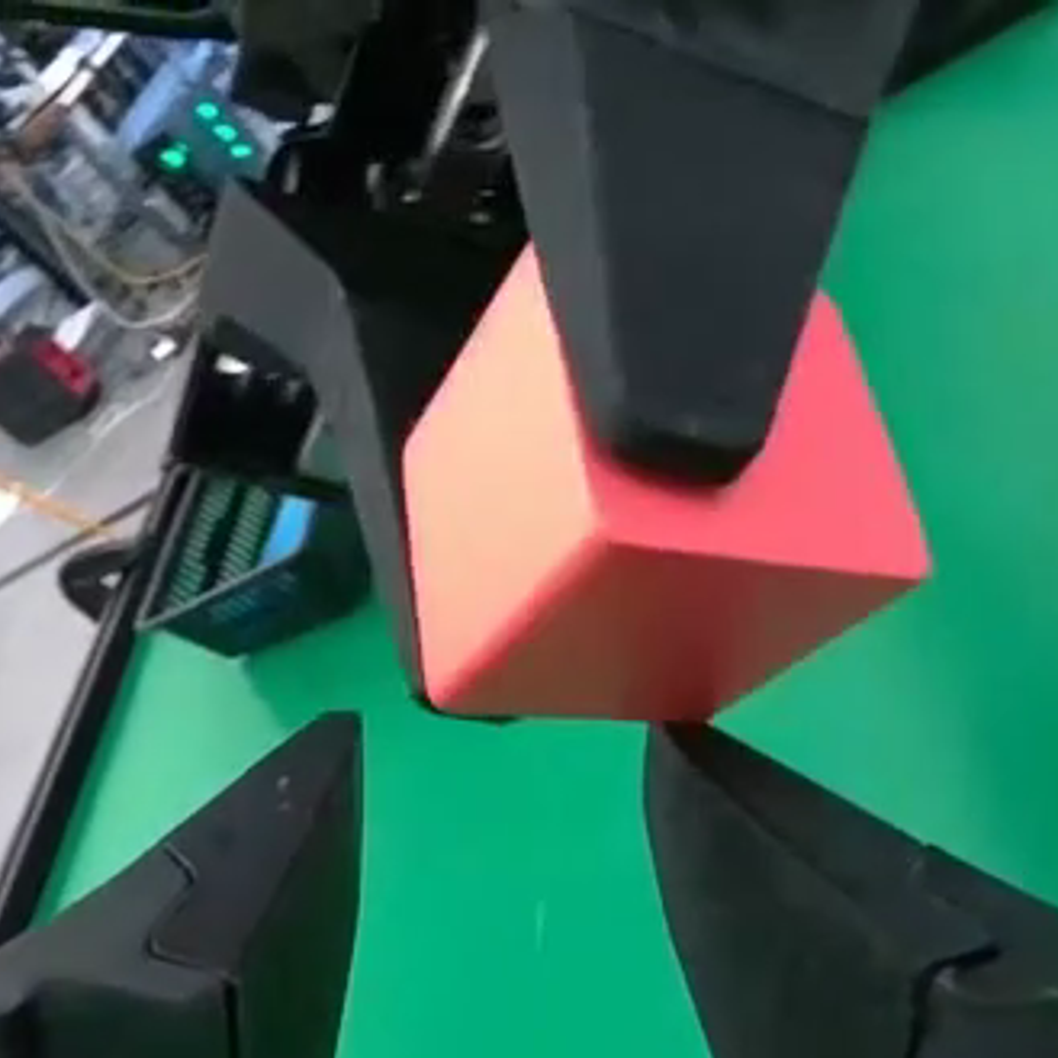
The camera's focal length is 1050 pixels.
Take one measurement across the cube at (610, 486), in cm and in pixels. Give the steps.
Physical size ≈ 4.2 cm
Edge pixels: (402, 477), (909, 499)
Size in pixels = sqrt((909 - 402)^2 + (499 - 477)^2) = 507 px
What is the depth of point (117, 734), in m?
0.575
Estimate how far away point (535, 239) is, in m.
0.076
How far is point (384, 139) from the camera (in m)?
0.148
